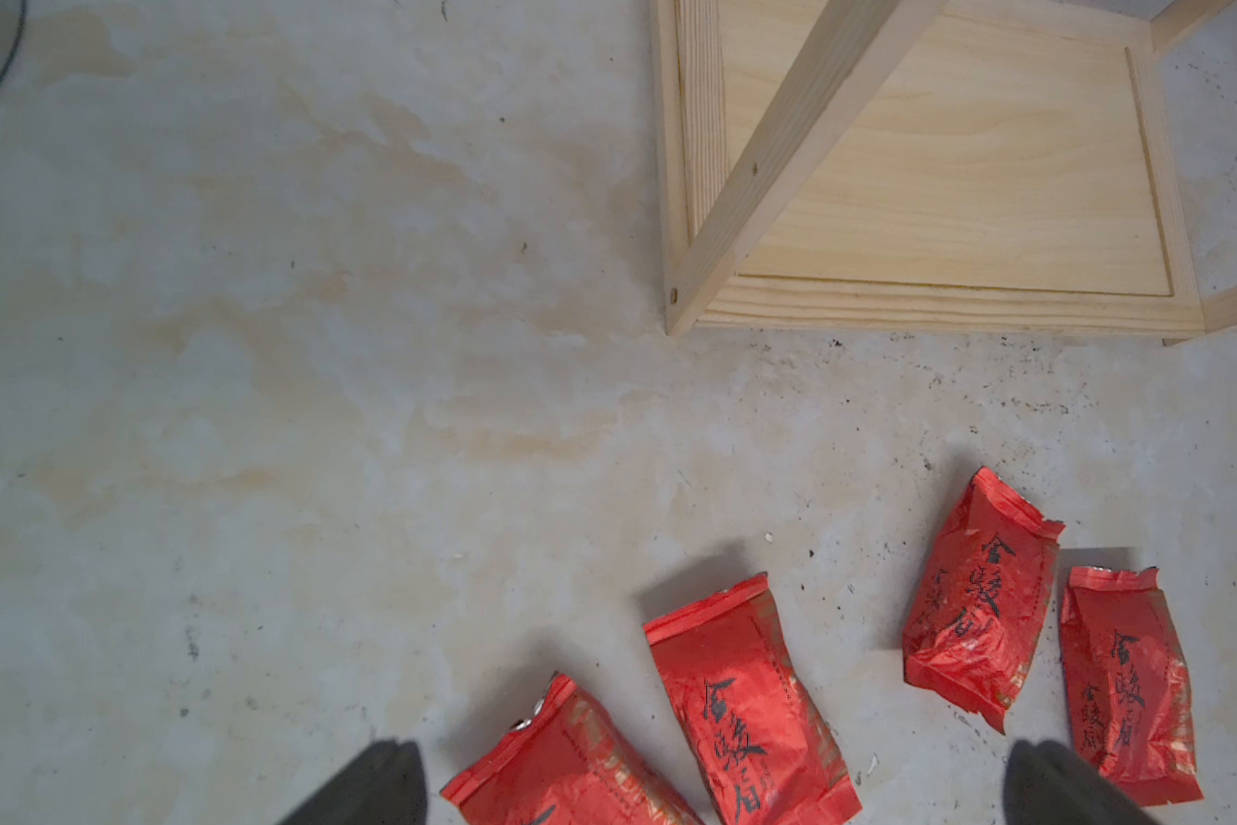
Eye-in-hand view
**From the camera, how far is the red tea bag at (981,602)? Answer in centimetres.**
26.8 cm.

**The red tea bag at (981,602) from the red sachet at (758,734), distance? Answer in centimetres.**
10.9 cm.

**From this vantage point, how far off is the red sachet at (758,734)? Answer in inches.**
9.5 in.

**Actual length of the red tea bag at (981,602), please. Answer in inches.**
3.6 in.

